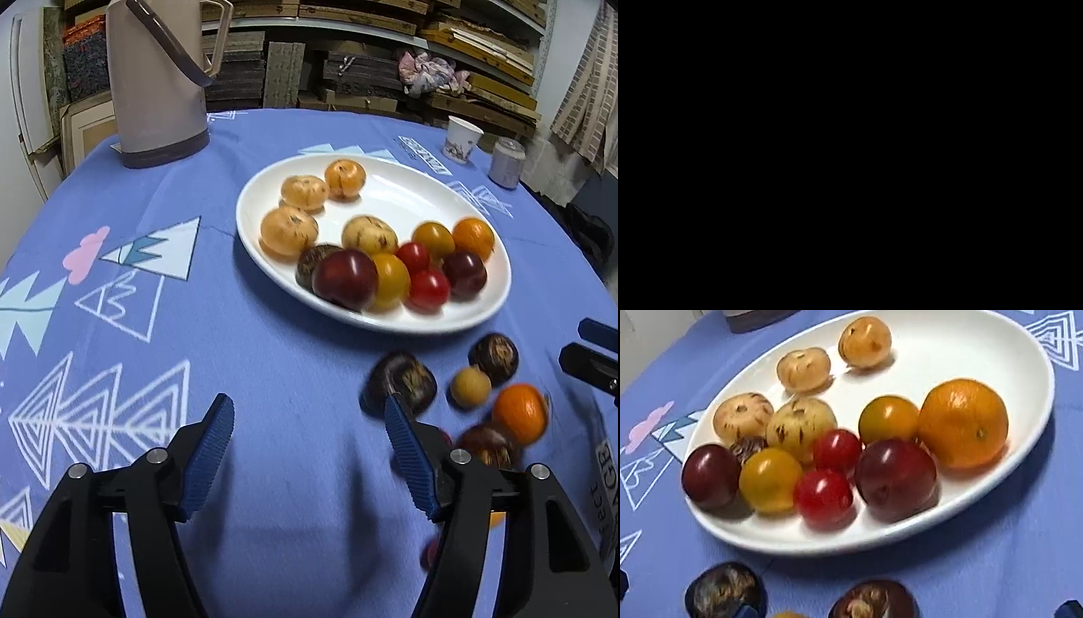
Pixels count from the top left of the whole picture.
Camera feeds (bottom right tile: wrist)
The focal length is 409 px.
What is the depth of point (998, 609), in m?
0.174
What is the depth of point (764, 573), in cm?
22.2
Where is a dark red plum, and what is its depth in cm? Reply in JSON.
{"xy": [710, 475], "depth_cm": 21.1}
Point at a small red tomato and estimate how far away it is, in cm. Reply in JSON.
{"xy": [825, 498], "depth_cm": 20.5}
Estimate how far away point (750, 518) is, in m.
0.239
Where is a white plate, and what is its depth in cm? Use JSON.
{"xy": [977, 341], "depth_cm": 29.5}
